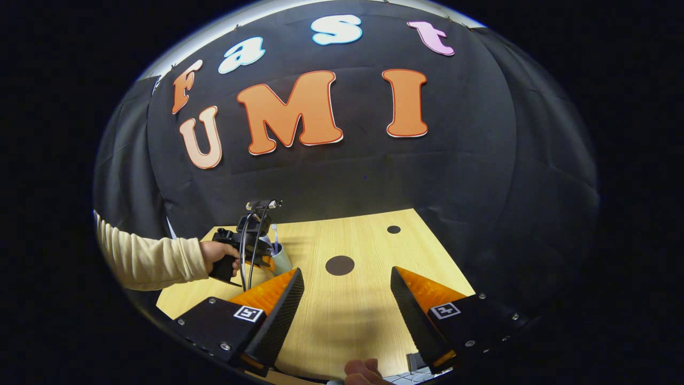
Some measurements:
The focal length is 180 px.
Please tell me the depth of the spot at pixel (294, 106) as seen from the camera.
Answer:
~52.2 cm
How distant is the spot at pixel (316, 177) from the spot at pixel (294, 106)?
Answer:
~33.3 cm
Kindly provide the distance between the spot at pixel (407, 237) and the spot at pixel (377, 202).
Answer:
~23.3 cm
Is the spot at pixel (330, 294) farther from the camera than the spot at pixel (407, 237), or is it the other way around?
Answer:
The spot at pixel (407, 237)
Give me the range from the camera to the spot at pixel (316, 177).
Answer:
~68.7 cm
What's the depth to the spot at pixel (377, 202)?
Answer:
~76.0 cm
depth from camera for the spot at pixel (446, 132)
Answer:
~56.9 cm
